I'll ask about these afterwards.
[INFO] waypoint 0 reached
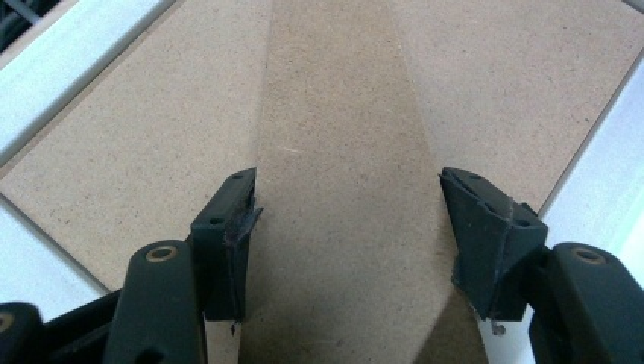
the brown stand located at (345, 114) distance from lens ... 10.1 centimetres
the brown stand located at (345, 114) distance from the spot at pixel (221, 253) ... 5.6 centimetres
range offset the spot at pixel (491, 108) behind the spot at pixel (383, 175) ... 4.8 centimetres
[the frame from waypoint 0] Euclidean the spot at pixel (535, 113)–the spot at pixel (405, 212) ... 10.2 centimetres
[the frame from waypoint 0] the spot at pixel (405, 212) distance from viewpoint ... 8.9 centimetres
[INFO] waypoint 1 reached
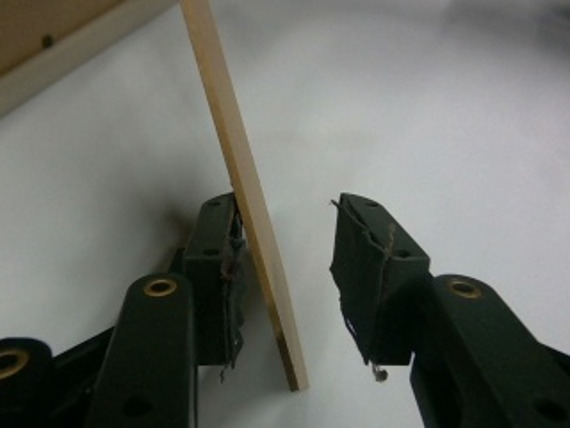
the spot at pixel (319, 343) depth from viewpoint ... 14.8 centimetres
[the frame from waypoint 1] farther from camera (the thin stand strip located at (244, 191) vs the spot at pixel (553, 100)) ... the spot at pixel (553, 100)
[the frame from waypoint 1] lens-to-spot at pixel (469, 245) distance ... 17.9 centimetres
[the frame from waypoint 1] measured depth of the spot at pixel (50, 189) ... 16.1 centimetres
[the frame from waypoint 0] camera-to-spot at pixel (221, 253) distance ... 7.0 centimetres
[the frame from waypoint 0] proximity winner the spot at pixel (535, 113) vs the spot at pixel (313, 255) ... the spot at pixel (313, 255)
